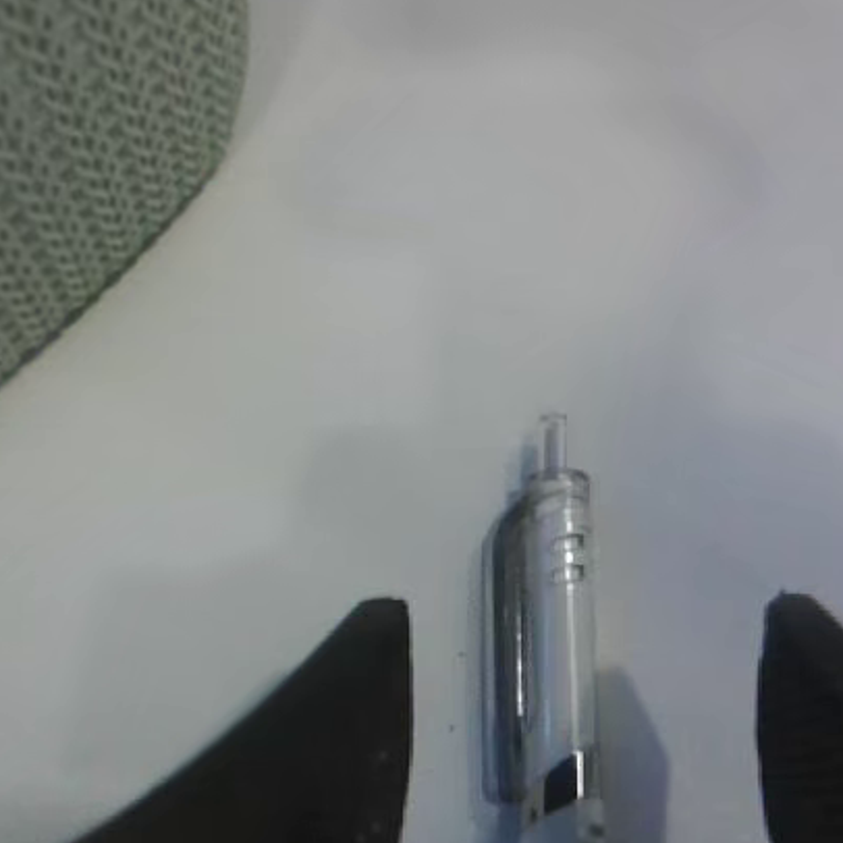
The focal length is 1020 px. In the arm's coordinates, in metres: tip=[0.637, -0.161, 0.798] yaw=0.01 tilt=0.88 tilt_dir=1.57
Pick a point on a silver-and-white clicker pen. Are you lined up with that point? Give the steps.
Silver-and-white clicker pen: pixel (540, 746)
Going straight down, the gripper lands at: (582, 717)
Offset right in the image ≈ -0.005 m
Offset up in the image ≈ -0.004 m
Image right, in the arm's axes = (cos(yaw), sin(yaw)) = (cos(0.01), sin(0.01)) = (1.000, 0.010)
Image up, in the arm's axes = (-sin(yaw), cos(yaw)) = (-0.010, 1.000)
Move = offset right * image right + offset up * image up = -0.005 * (1.000, 0.010) + (-0.004) * (-0.010, 1.000) = (-0.005, -0.004) m
New position = tip + move = (0.637, -0.161) + (-0.005, -0.004) = (0.632, -0.165) m
Distance to move = sqrt((-0.005)^2 + (-0.004)^2) = 0.006 m
Lined up (within 0.02 m)? 0.006 < 0.02, so yes
